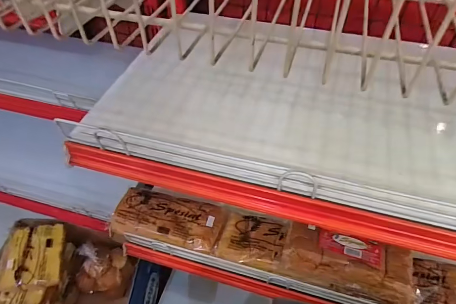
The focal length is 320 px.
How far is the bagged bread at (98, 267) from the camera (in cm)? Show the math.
Edges: (80, 266), (125, 266)
True size ≈ 12.9 cm
Apparent size = 125 − 80 = 45 px
Distance = focal length × true size / apparent size = 320 × 12.9 / 45 = 91.7 cm
